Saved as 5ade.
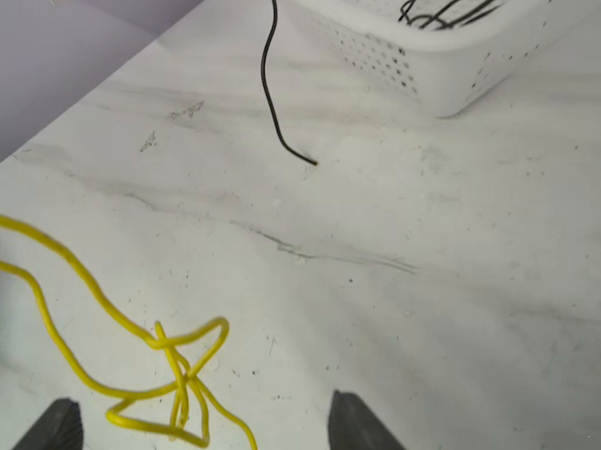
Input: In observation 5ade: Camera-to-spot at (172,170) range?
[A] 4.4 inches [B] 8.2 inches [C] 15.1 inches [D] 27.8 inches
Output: [C] 15.1 inches
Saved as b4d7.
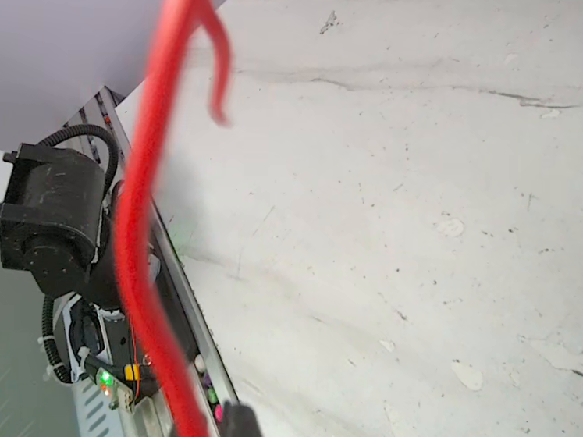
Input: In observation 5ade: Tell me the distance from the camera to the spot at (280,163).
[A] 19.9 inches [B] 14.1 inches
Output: [B] 14.1 inches
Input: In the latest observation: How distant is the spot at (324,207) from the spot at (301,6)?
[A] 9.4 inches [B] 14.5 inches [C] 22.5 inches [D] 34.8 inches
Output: [A] 9.4 inches
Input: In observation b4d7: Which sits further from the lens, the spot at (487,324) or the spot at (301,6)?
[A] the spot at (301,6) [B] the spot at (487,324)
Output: [A] the spot at (301,6)
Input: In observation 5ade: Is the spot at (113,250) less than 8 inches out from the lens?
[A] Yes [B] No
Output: [B] No
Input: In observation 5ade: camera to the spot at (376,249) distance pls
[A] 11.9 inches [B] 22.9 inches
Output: [A] 11.9 inches
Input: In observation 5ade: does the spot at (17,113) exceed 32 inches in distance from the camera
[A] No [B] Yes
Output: [A] No
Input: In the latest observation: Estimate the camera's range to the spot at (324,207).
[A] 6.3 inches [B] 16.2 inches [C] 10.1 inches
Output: [B] 16.2 inches
